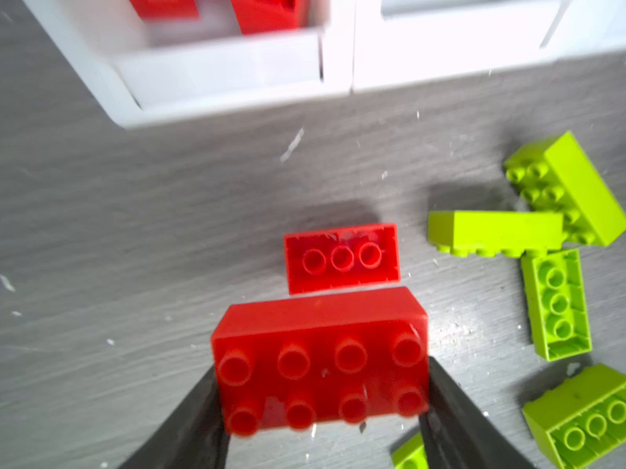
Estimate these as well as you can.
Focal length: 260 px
does the red brick at (320,353) sit closer to the lens than pixel (55,409) does
Reply YES or NO. Answer: YES.
Pixel (177,370) is how far from the camera? Answer: Around 17.2 centimetres.
Measure the red brick at (320,353) to pixel (384,329), straight line. Answer: Around 1.9 centimetres.
how far is it pixel (587,294) to pixel (435,245) Answer: Around 11.5 centimetres.
Estimate depth: pixel (326,206). Answer: Around 16.7 centimetres.
camera to pixel (384,329) distance pls Answer: Around 7.5 centimetres.
closer to camera: pixel (524,24) or pixel (587,294)? Answer: Pixel (524,24).
What's the distance to pixel (435,245) from the camera position? Answer: Around 17.1 centimetres.
